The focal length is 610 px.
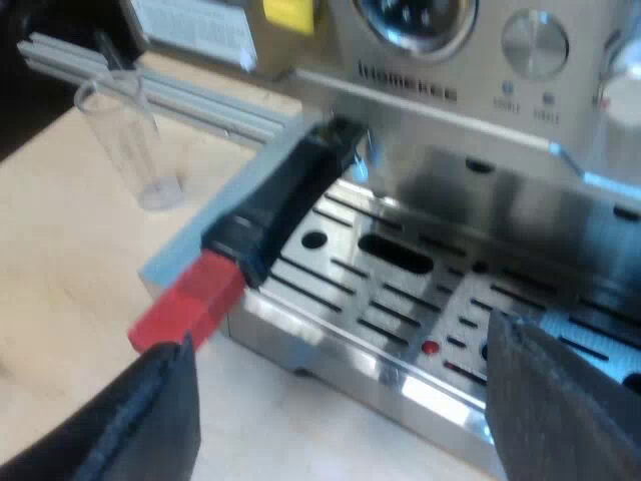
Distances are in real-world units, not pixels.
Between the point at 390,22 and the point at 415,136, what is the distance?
0.152ft

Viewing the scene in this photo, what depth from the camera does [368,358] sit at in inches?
14.49

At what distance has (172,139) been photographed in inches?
24.82

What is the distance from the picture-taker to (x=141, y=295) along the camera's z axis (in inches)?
19.69

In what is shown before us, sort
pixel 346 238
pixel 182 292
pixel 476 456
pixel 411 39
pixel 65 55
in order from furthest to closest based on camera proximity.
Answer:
pixel 65 55 > pixel 346 238 > pixel 476 456 > pixel 182 292 > pixel 411 39

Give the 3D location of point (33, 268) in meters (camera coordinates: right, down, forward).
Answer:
(-0.257, 0.014, 0.537)

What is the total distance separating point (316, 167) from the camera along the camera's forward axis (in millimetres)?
306

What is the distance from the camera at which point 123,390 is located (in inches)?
3.49

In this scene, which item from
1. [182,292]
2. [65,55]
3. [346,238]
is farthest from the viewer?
[65,55]

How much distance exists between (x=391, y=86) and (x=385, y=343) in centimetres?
18.8

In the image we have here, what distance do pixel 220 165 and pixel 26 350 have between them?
0.772ft

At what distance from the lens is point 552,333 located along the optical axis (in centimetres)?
35.9

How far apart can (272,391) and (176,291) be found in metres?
0.186

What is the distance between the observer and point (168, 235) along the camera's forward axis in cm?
54.1

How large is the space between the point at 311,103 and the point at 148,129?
285 mm

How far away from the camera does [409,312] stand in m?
0.383

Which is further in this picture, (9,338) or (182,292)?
(9,338)

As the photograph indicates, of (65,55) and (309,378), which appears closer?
(309,378)

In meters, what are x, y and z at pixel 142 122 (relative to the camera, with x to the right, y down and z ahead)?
(-0.149, -0.103, 0.493)

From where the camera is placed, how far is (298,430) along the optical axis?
1.325 ft

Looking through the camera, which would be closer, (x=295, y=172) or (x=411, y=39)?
(x=411, y=39)

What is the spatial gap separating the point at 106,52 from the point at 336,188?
12.95 inches

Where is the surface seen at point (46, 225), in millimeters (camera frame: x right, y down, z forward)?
(-262, -24, 572)
